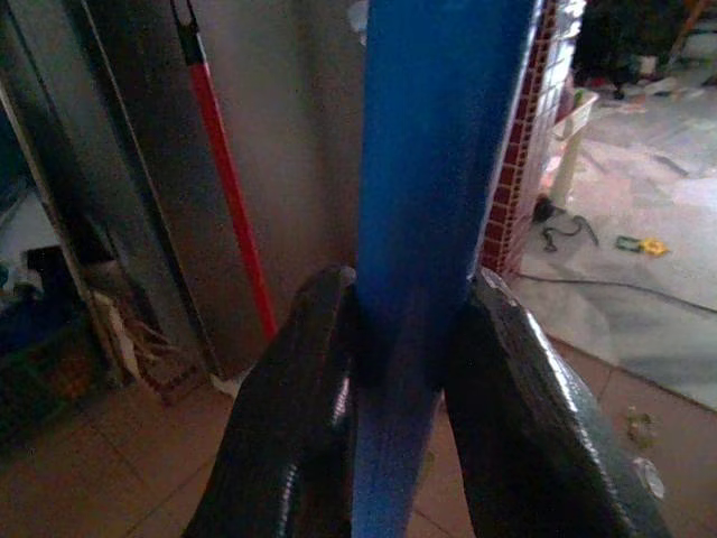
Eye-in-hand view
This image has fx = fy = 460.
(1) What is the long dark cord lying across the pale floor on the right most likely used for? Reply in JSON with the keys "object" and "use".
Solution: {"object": "cord", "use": "carrying electricity to a device"}
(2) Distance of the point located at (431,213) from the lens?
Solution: about 6.6 centimetres
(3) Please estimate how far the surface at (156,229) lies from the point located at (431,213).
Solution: about 78.9 centimetres
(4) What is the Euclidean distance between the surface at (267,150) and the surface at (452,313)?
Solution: about 83.4 centimetres
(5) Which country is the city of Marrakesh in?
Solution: Morocco
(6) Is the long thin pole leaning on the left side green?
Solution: No, that pole is red.
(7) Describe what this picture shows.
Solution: A dark two-fingered gripper holds a long blue pole-like object in a cluttered indoor space, with a red pole leaning against a grey surface on the left and a tiled pillar and pale floor on the right.
